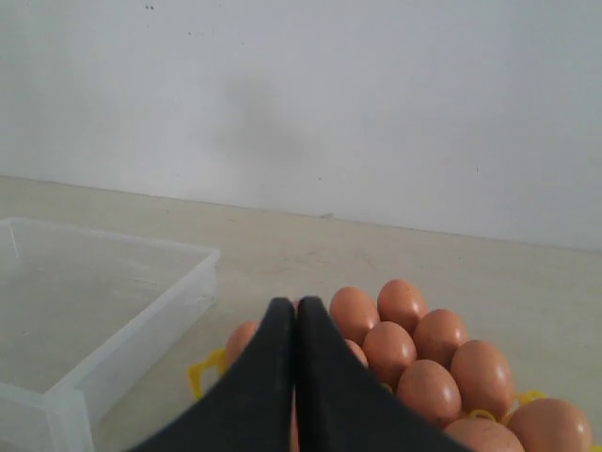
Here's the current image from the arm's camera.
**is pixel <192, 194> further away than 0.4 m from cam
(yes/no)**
Yes

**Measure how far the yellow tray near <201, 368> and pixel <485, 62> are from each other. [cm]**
Best guess: 50.1 cm.

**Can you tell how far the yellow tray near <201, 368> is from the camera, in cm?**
Approximately 37.3 cm.

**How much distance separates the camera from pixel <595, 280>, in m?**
I'd say 0.567 m.

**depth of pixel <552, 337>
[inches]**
That's 18.3 in.

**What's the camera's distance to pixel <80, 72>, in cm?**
Depth: 81.3 cm.

